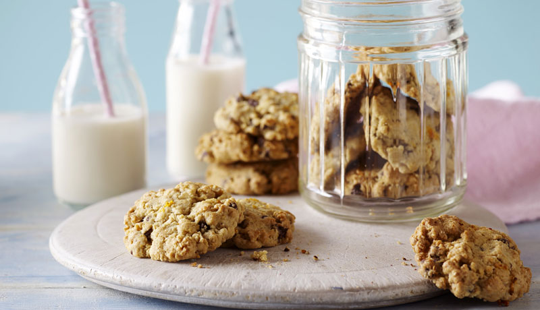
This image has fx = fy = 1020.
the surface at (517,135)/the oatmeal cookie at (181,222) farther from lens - the surface at (517,135)
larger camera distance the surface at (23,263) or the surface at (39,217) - the surface at (39,217)
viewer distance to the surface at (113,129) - 76.4 cm
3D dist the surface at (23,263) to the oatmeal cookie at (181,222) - 12.0 cm
